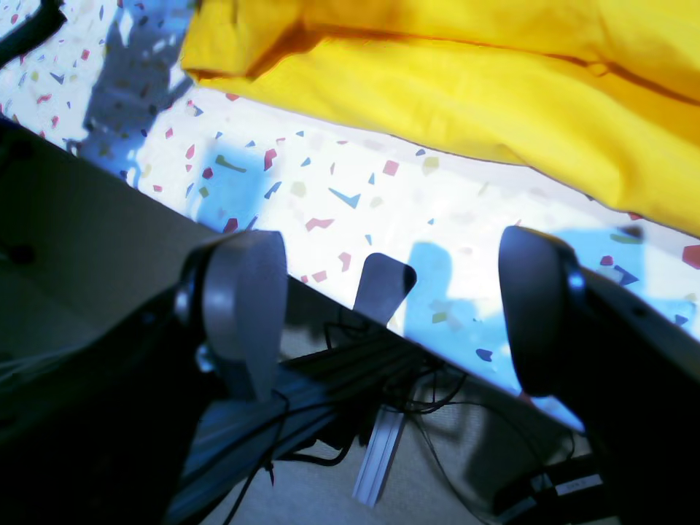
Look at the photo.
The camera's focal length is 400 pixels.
**How far is the shirt at (539, 95) from me, looking through this camera? Answer in a sentence.**
The camera sees the shirt at (539, 95) at a depth of 21.4 centimeters.

**Estimate the camera's range to the spot at (394, 222). Answer in a sentence.**
From the viewpoint of this photo, the spot at (394, 222) is 25.2 centimeters away.

**How far does the shirt at (539, 95) sit from the spot at (403, 35)? Reply in plain English.**
Straight-line distance, the spot at (403, 35) to the shirt at (539, 95): 9.7 centimeters.

